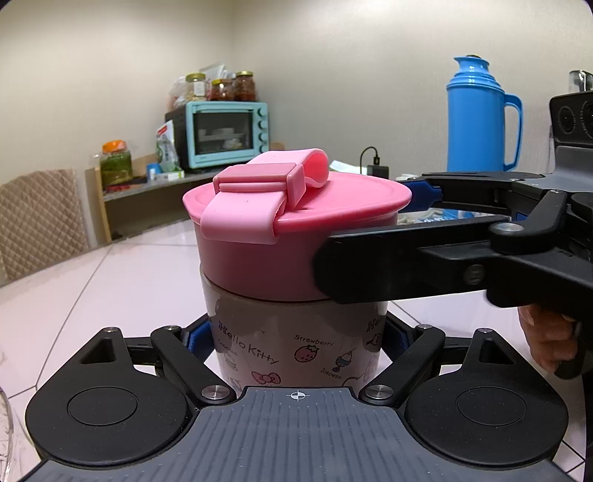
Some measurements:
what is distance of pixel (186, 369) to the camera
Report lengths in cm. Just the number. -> 7.2
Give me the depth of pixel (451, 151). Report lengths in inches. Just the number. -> 17.9
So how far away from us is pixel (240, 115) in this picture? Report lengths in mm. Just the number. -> 1182
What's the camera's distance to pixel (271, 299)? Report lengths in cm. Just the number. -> 8.4
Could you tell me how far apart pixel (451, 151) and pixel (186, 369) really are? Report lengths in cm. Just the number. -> 54.9
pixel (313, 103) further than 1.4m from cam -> No.
